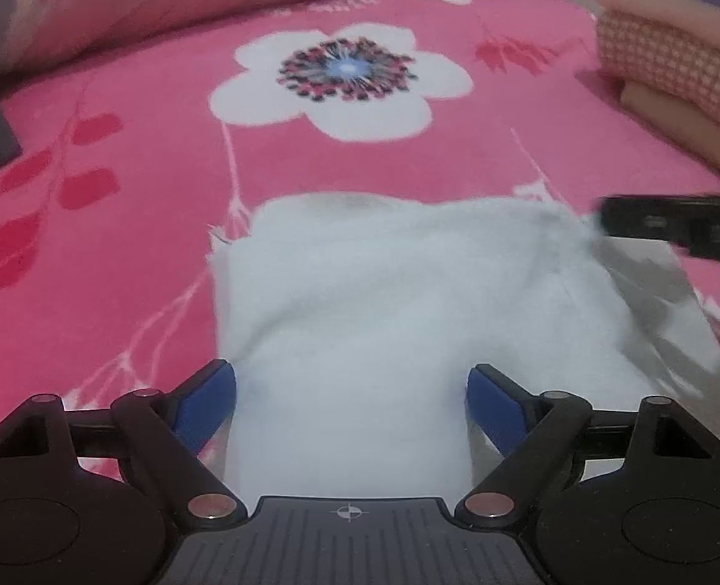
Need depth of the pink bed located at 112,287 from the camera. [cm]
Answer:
21.7
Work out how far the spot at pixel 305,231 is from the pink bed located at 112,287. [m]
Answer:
0.110
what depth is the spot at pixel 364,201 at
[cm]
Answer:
20.8
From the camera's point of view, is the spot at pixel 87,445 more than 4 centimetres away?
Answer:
Yep
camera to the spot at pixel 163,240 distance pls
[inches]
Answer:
9.6
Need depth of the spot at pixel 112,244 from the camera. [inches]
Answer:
9.4
